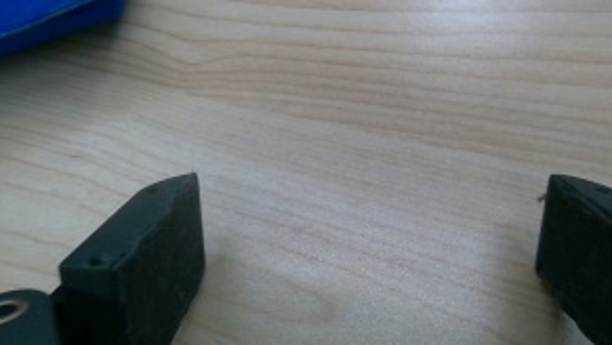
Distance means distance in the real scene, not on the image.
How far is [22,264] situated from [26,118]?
0.042 meters

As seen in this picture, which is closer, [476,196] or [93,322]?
[93,322]

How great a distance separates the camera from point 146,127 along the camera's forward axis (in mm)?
125

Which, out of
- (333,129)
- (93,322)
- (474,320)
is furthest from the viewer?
(333,129)

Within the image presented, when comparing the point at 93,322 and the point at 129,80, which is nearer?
the point at 93,322

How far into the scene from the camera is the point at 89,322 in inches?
2.45

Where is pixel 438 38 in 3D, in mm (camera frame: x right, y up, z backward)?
(40, 40, -135)

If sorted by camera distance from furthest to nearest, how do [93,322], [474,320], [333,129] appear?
[333,129]
[474,320]
[93,322]

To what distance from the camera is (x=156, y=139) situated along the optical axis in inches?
4.82

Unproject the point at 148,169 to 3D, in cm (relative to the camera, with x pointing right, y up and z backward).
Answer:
(-4.0, 0.1, -11.8)

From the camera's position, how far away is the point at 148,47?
0.139 meters

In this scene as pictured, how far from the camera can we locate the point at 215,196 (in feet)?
0.372

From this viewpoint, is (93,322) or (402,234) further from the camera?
(402,234)

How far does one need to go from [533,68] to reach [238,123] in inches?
3.34

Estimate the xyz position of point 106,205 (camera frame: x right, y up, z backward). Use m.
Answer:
(-0.048, -0.008, -0.114)

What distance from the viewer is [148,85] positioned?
0.431 ft

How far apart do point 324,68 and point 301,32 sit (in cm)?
1.6

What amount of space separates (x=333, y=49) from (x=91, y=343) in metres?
0.101

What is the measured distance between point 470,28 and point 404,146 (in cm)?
4.8

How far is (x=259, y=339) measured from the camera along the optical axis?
0.097m

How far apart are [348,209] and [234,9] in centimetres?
7.7

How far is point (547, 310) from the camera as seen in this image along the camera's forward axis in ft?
0.314

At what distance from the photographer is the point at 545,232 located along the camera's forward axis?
85 mm
